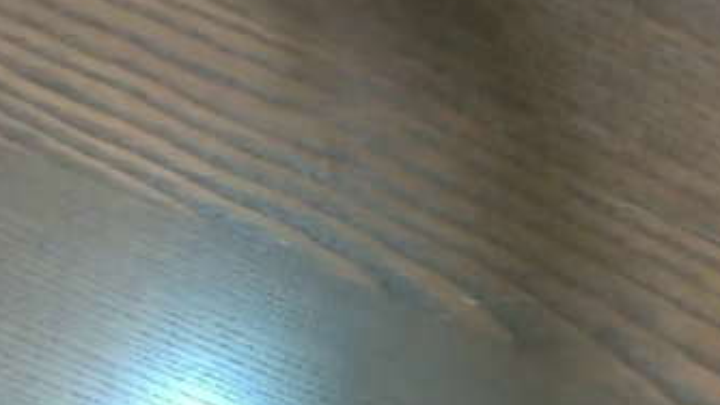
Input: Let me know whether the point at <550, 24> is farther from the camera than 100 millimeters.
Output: Yes.
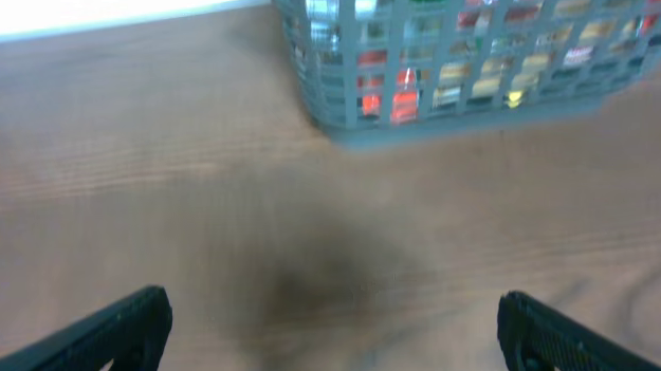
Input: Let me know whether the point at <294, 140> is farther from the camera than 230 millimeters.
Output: Yes.
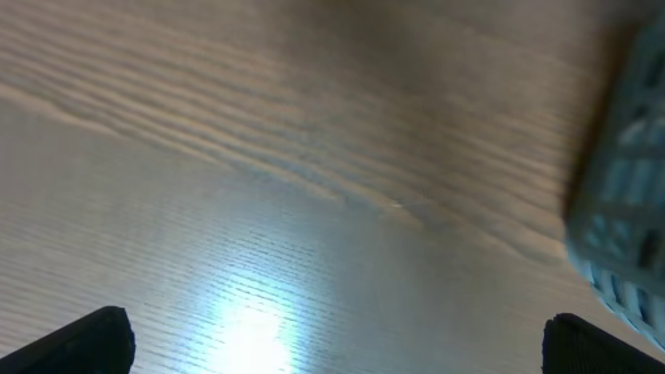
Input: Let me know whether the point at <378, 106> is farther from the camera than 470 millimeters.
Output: No.
